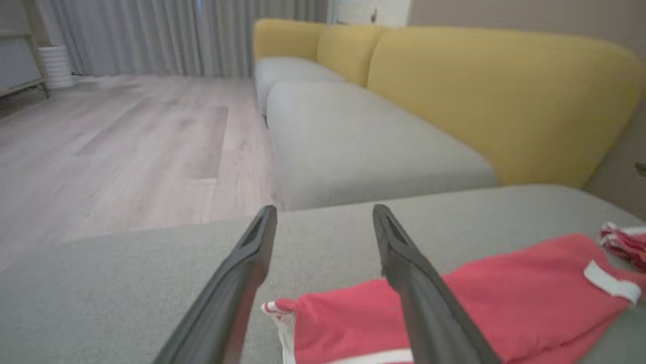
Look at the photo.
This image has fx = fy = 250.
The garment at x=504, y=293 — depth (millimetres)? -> About 239 millimetres.
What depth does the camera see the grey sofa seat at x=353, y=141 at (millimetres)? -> About 662 millimetres.
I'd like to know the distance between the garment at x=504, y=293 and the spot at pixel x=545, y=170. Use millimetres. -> About 606 millimetres.
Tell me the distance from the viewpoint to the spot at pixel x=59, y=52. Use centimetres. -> About 202.6 centimetres.
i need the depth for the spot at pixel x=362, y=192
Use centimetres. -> About 55.0 centimetres.
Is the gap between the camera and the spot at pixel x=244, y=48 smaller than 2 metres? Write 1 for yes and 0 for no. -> 0
